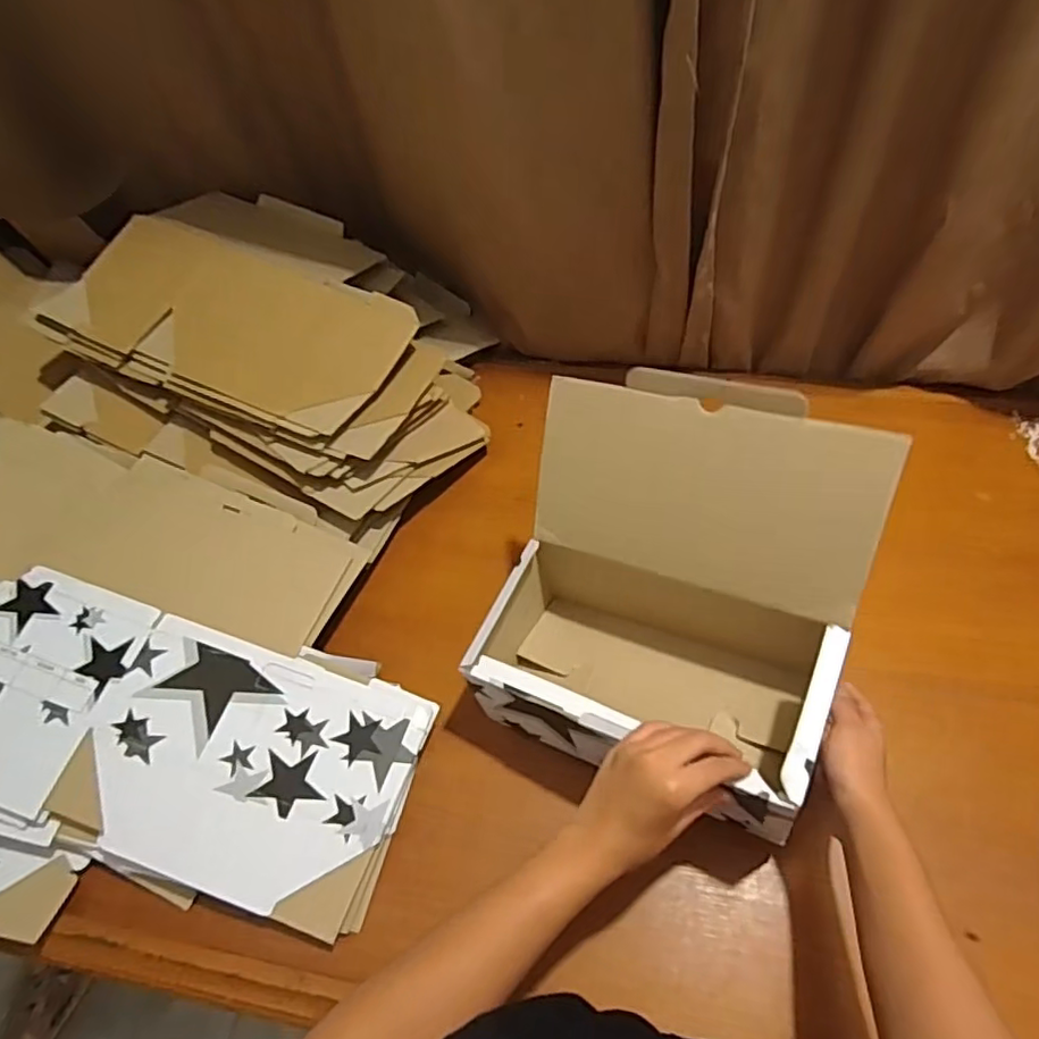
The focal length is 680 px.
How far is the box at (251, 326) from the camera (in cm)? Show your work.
Opposite edges: (86, 271), (386, 379)
Physical size ~ 35.8 cm
Apparent size = sqrt((386 - 86)**2 + (379 - 271)**2) = 319 px
Depth = focal length * physical size / apparent size = 680 * 35.8 / 319 = 76.3 cm
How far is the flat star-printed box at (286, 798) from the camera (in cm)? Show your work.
Opposite edges: (95, 727), (395, 827)
Physical size ~ 28.0 cm
Apparent size = sqrt((395 - 95)**2 + (827 - 727)**2) = 316 px
Depth = focal length * physical size / apparent size = 680 * 28.0 / 316 = 60.3 cm
